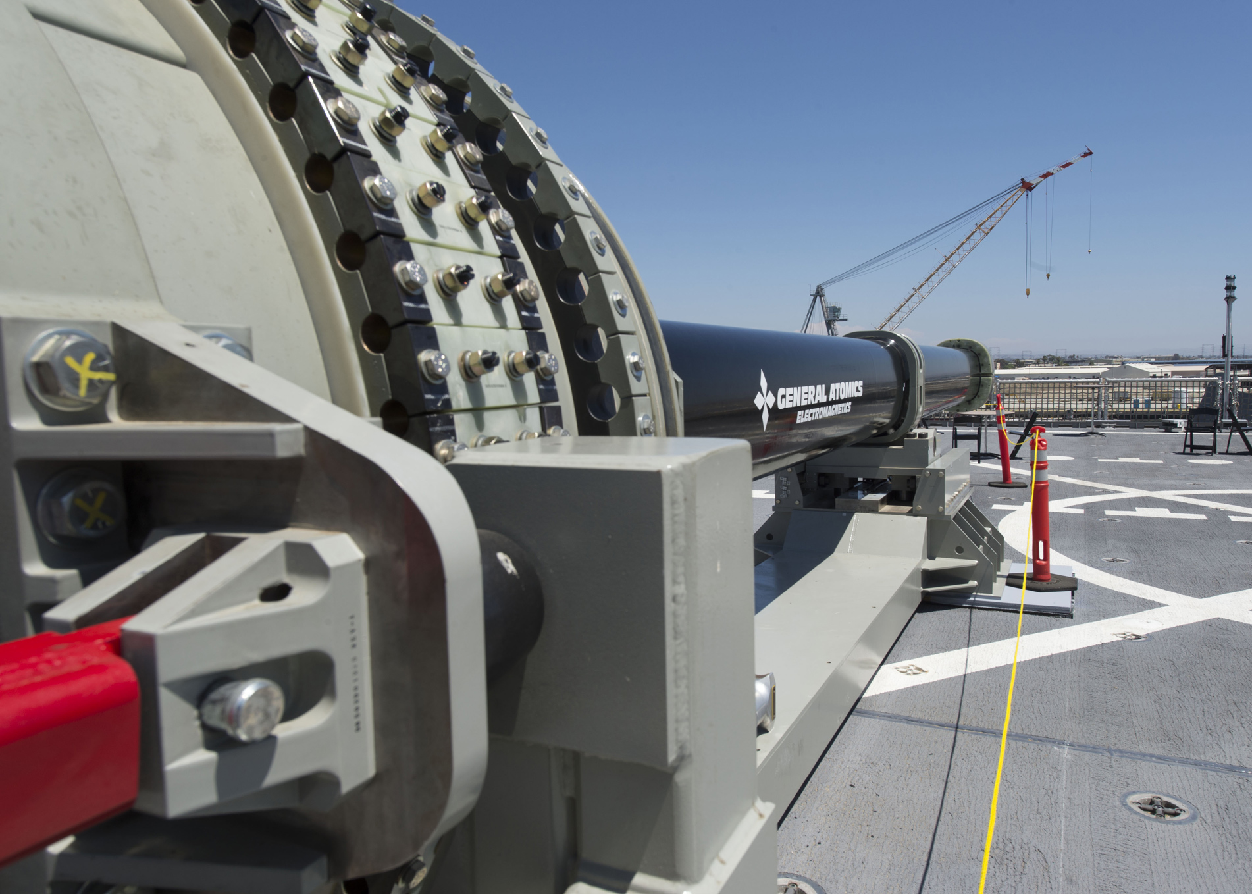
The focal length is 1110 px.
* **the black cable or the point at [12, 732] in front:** the point at [12, 732]
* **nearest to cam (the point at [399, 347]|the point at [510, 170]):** the point at [399, 347]
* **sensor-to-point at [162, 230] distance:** 2.02m
